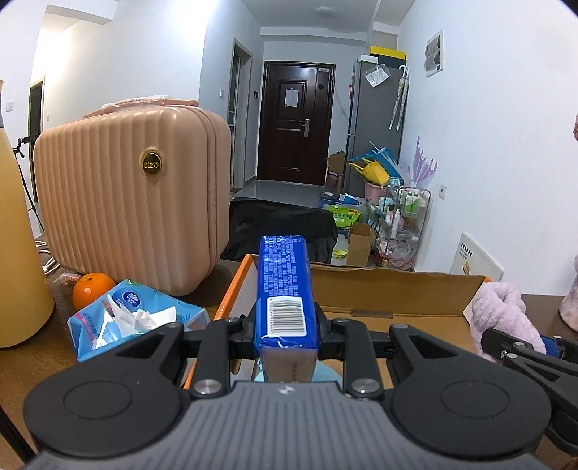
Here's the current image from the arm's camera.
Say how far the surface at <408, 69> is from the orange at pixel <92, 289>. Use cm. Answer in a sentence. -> The segment joining the surface at <408, 69> and the orange at pixel <92, 289> has a length of 306 cm.
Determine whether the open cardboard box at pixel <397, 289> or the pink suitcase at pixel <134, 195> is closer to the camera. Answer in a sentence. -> Of the two, the open cardboard box at pixel <397, 289> and the pink suitcase at pixel <134, 195>, the one nearest the camera is the pink suitcase.
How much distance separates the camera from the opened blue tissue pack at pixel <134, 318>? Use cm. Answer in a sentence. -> In this image, the depth of the opened blue tissue pack at pixel <134, 318> is roughly 20 cm.
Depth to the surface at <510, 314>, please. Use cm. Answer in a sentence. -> The estimated depth of the surface at <510, 314> from the camera is 14 cm.
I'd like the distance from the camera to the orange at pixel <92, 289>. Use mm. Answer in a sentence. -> From where the picture was taken, the orange at pixel <92, 289> is about 249 mm away.
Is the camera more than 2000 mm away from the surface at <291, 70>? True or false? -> True.
